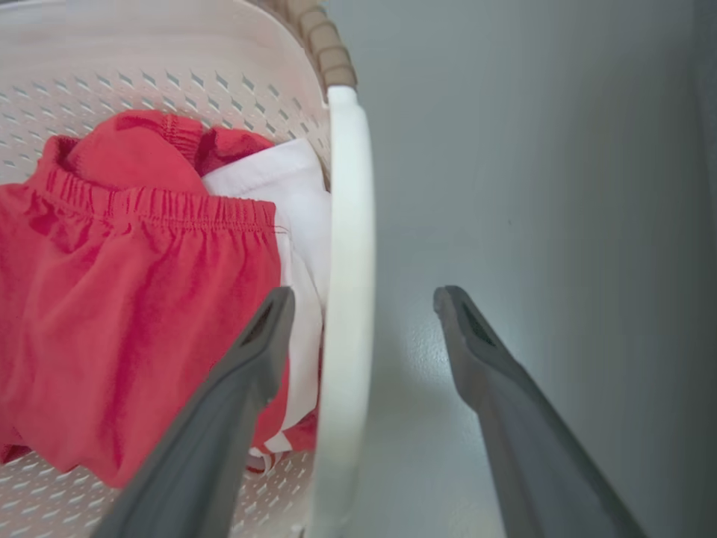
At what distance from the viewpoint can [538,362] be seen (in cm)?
20.6

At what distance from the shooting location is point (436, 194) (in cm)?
23.3

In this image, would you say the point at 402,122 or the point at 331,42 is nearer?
the point at 331,42

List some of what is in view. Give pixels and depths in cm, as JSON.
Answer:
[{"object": "red shorts", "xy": [121, 299], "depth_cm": 15.3}]

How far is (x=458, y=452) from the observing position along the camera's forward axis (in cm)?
20.3

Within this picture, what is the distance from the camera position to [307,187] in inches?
7.22

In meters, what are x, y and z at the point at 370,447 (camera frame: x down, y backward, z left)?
(0.101, -0.207, -0.007)

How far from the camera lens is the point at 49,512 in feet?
0.543

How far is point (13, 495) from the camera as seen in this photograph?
0.170m

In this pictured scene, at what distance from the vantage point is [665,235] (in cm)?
21.0

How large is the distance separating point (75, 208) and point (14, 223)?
4.1 cm

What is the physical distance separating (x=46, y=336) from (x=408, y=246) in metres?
0.193

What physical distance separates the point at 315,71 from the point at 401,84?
0.527 feet

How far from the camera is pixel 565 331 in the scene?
20.7cm

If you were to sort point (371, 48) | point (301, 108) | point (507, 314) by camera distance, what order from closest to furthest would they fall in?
1. point (301, 108)
2. point (507, 314)
3. point (371, 48)

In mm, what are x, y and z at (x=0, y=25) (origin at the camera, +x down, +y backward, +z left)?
(-105, -144, 154)

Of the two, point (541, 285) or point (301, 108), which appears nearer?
point (301, 108)

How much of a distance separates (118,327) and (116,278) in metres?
0.022
